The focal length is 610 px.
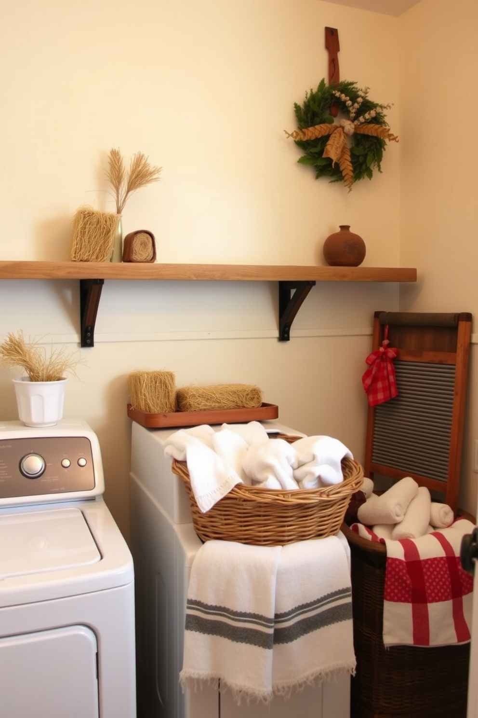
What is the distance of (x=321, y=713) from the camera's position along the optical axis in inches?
63.5

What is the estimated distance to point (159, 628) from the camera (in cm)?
177

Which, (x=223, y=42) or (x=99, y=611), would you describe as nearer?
(x=99, y=611)

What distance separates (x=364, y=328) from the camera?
258 centimetres

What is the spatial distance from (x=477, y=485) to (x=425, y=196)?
113 cm

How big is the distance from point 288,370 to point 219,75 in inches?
44.8

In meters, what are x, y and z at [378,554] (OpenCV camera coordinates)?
(0.39, 0.55, 1.73)

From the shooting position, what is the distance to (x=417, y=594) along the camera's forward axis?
5.54 ft

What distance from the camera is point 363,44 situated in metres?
2.49

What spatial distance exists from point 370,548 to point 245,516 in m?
0.49

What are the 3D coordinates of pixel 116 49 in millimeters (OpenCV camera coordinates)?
(-421, -1064, 2117)

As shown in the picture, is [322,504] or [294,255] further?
[294,255]

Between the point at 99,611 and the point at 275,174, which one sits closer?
the point at 99,611

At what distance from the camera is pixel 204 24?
87.9 inches

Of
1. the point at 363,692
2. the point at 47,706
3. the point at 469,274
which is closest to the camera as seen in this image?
the point at 47,706

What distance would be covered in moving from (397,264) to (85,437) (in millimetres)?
1517

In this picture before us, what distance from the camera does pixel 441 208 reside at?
2.33 meters

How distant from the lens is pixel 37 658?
4.10 feet

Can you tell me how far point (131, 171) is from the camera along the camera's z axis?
206 cm

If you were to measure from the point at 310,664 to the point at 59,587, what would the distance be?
0.62 metres

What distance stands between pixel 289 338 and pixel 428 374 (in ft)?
1.80

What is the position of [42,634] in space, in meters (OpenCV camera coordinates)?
(-0.40, 0.56, 1.26)

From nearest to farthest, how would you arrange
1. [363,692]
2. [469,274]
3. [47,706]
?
[47,706] → [363,692] → [469,274]
